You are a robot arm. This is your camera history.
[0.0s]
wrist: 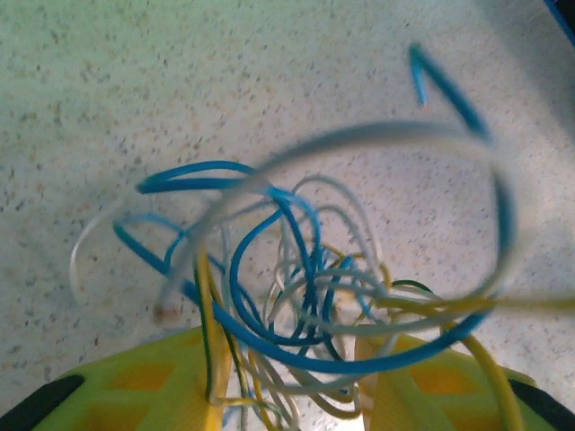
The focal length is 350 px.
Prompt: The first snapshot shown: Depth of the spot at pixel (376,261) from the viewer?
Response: Depth: 20 cm.

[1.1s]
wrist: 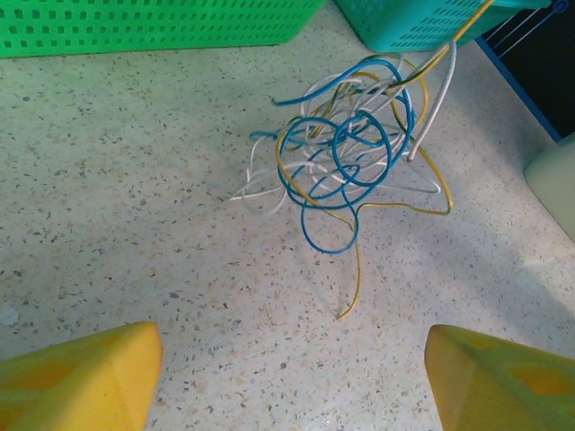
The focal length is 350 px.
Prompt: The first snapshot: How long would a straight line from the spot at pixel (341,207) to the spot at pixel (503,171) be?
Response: Just about 17 cm.

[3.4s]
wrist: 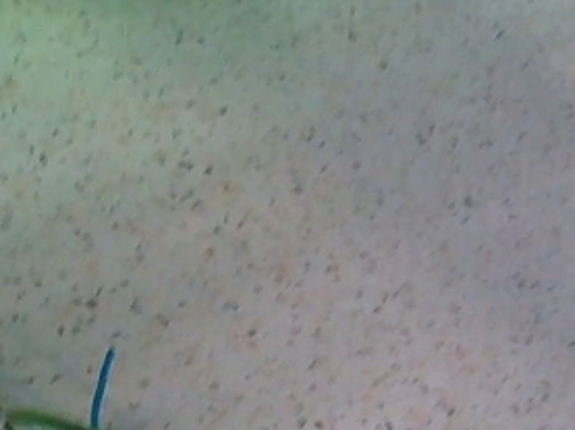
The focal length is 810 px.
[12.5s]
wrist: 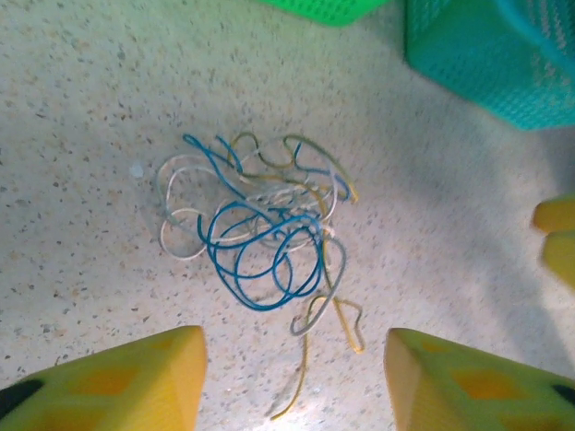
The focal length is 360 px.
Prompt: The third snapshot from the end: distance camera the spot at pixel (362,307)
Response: Looks like 24 cm.

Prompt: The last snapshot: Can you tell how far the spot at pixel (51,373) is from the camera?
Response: Looks like 7 cm.

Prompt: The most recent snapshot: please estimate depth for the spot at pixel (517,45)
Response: I'd estimate 26 cm.

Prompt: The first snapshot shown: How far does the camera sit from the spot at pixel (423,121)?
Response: About 26 cm.

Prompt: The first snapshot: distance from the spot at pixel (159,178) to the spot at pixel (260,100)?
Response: Approximately 8 cm.

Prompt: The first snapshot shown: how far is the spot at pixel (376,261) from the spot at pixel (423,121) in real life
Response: Best guess: 13 cm.

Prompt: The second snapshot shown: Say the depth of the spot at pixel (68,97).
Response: 21 cm, roughly.

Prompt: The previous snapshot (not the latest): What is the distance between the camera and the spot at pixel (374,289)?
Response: It's roughly 28 cm from the lens.

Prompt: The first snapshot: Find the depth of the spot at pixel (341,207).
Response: About 20 cm from the camera.

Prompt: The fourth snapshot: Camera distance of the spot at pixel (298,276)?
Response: I'd say 24 cm.

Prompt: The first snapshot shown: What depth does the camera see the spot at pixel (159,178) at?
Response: Estimated at 16 cm.

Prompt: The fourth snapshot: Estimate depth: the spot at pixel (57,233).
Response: The depth is 18 cm.

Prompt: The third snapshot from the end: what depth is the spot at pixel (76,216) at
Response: Roughly 19 cm.

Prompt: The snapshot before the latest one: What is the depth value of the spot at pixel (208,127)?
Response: 29 cm.

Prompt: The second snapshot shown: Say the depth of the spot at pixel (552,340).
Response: Estimated at 31 cm.

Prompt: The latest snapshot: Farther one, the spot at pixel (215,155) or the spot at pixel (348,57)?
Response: The spot at pixel (348,57) is further away.

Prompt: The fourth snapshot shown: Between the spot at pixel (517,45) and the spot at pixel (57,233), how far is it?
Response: Roughly 33 cm in a straight line.

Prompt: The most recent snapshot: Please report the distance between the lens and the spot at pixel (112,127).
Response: 20 cm from the camera.

